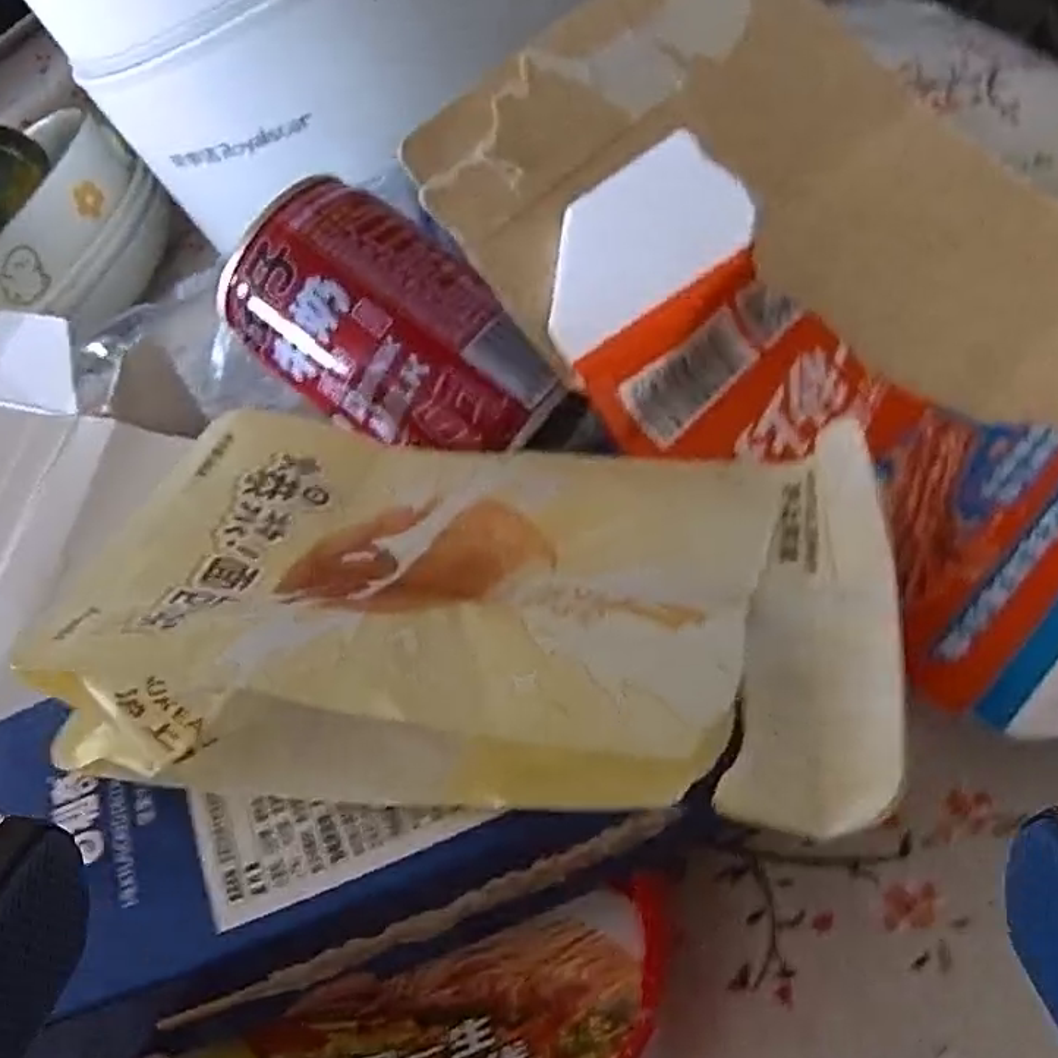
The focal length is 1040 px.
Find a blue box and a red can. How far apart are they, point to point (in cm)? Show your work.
Blue box: at (315, 865), depth ≈ 15.9 cm
Red can: at (374, 337), depth ≈ 23.1 cm
Difference in the image plane ≈ 9.5 cm
Depth difference = 23.1 − 15.9 = 7.2 cm
Distance = √(difference in the image plane² + depth difference²) = √(9.5² + 7.2²) = 11.9 cm
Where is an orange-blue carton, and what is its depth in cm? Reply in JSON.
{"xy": [929, 456], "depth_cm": 20.7}
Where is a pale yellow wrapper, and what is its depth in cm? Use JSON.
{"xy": [434, 603], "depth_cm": 17.8}
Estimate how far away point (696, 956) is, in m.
0.180
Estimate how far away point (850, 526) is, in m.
0.188
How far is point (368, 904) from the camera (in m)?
0.155
